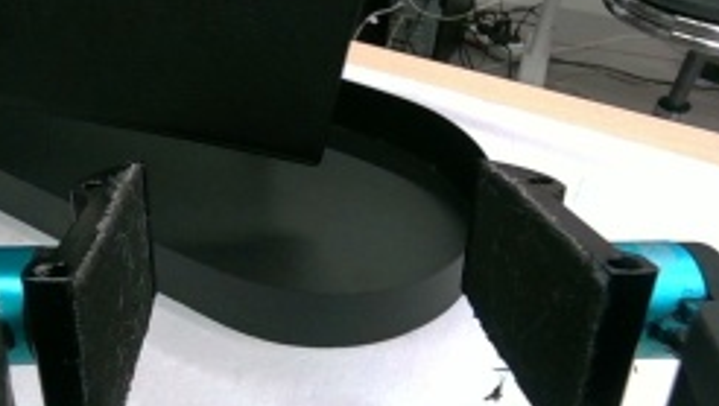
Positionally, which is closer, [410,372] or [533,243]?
[533,243]

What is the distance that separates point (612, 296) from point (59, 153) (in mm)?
310

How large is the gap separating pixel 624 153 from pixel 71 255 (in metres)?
0.343

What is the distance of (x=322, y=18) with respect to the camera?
24.0cm

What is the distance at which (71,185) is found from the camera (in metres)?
0.300

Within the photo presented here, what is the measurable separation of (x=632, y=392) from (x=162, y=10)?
221mm

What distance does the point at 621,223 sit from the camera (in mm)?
318

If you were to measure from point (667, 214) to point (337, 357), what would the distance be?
0.185 metres

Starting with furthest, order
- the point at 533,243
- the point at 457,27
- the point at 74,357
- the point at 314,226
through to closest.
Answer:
the point at 457,27 → the point at 314,226 → the point at 533,243 → the point at 74,357

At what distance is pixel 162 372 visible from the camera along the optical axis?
221 millimetres

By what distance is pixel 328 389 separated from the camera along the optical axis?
8.82 inches

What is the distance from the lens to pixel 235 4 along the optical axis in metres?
0.235

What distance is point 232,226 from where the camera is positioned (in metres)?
0.288

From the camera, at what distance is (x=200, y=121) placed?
0.260 meters

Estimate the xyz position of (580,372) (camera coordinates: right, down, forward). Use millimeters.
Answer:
(28, 22, 85)

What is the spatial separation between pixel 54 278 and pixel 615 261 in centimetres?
6.9

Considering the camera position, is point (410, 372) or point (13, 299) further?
point (410, 372)

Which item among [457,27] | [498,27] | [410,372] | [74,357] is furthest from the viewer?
[498,27]

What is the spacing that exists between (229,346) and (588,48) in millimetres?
2025

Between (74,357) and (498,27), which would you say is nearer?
(74,357)

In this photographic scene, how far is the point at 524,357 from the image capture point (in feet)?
0.320

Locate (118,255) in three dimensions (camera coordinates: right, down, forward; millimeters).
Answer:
(-35, 7, 87)

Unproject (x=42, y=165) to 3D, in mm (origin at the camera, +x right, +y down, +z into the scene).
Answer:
(-165, -20, 312)
